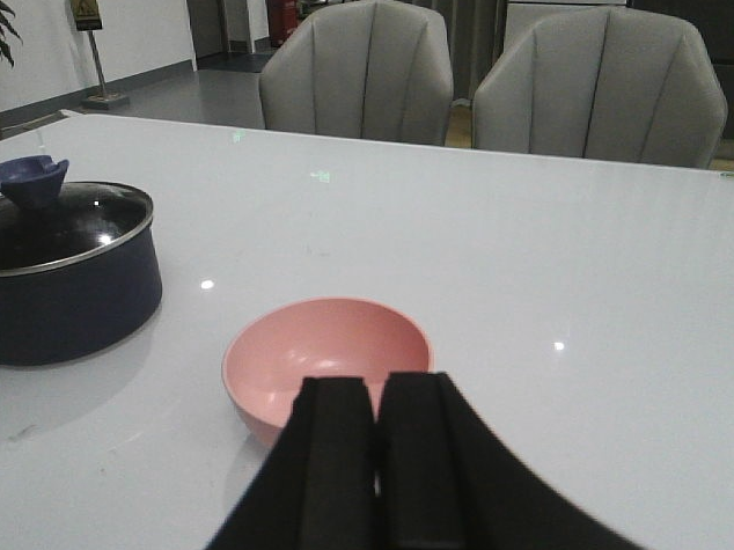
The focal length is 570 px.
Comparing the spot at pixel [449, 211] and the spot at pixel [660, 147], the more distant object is the spot at pixel [660, 147].
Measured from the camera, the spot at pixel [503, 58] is 122.2 cm away.
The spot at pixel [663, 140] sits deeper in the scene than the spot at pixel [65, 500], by 80.0 cm.
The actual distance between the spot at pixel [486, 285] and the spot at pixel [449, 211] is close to 17.3 cm.
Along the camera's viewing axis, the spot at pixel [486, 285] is 55.3 cm out.
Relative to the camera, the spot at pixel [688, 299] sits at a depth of 53.1 cm.
